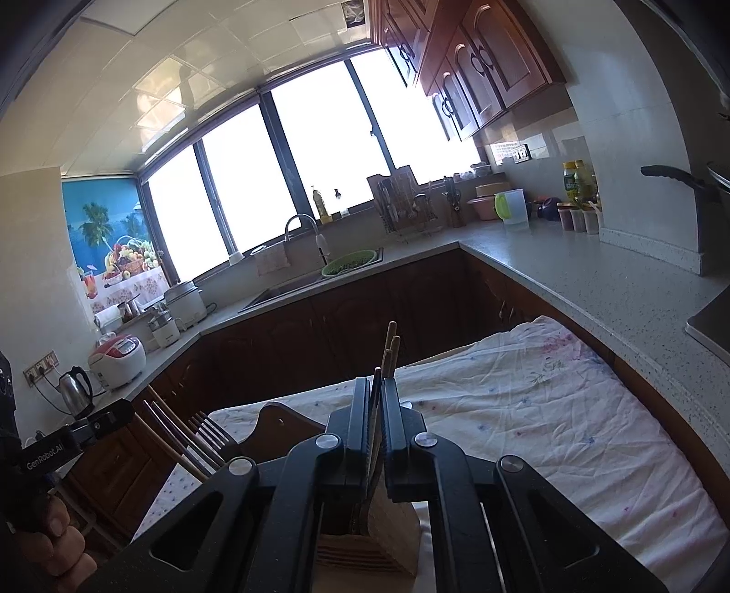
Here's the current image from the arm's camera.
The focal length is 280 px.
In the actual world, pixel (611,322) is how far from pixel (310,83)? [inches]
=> 86.7 in
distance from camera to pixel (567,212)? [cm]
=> 72.4 cm
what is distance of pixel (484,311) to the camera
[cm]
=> 105.2 cm
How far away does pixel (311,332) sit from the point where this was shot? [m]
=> 1.333 m
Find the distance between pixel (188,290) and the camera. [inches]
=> 63.5 in
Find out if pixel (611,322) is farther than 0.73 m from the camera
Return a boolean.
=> false
